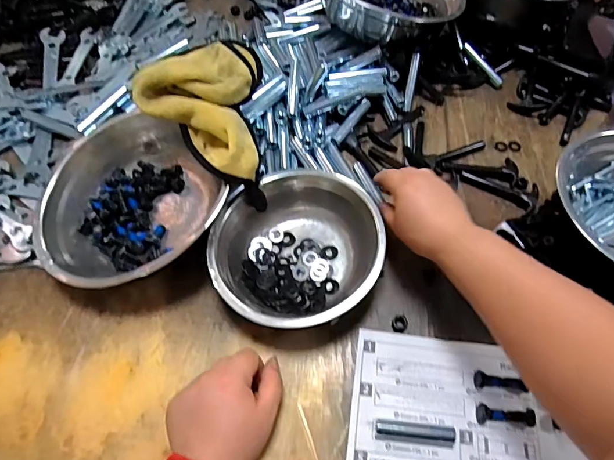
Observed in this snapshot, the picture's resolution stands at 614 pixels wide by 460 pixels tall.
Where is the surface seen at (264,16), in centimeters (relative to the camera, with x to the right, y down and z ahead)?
(-7.5, -39.1, 75.5)

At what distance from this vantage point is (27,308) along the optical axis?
0.484m

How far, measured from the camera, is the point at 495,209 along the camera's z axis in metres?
0.526

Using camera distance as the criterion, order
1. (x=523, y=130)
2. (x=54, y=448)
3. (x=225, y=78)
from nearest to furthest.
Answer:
(x=54, y=448), (x=225, y=78), (x=523, y=130)

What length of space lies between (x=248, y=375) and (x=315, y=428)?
8.7 centimetres

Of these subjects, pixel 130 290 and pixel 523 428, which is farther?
pixel 130 290

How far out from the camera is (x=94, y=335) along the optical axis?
462mm

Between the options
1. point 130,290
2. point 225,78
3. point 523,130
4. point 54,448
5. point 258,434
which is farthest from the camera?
point 523,130

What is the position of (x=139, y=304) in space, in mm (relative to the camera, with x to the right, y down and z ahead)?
(-183, 82, 478)

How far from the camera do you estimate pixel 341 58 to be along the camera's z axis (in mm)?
630

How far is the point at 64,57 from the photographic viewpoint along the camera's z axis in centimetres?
68.4

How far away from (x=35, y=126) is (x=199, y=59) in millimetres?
260

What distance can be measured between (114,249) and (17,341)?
129 millimetres

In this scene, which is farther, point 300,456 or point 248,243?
point 248,243

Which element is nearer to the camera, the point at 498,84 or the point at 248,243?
the point at 248,243

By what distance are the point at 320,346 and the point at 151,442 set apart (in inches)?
7.09

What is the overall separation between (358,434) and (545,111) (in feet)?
1.772

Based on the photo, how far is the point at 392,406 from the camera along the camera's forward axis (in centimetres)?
40.2

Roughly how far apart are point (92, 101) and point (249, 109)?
0.224m

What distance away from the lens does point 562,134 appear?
0.584m

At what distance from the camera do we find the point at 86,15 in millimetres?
739

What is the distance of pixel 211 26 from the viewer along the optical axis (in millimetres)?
723

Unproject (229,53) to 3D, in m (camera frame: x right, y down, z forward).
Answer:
(-0.101, -0.237, 0.557)
